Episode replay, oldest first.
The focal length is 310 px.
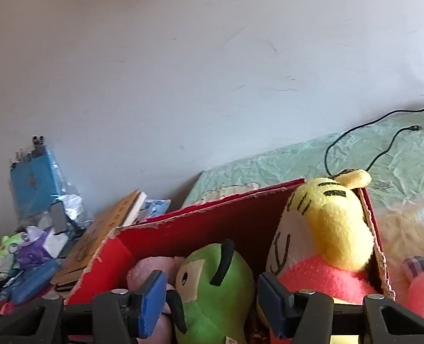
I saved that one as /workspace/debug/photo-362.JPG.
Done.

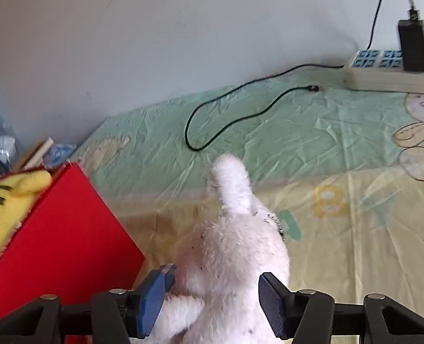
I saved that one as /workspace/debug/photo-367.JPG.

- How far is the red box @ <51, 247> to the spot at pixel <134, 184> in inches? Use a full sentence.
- distance from the red box @ <51, 247> to the spot at pixel <134, 184> is roughly 9 inches
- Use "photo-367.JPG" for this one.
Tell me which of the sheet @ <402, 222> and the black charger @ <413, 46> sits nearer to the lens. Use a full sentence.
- Between the sheet @ <402, 222> and the black charger @ <413, 46>, the one that comes first in depth is the sheet.
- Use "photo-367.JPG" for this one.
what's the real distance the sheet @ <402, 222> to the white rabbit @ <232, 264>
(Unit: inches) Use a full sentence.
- The sheet @ <402, 222> and the white rabbit @ <232, 264> are 6 inches apart.
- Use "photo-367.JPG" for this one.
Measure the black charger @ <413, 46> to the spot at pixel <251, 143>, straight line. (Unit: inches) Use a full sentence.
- distance from the black charger @ <413, 46> to the spot at pixel <251, 143> is roughly 10 inches
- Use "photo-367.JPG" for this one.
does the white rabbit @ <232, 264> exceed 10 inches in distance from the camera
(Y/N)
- N
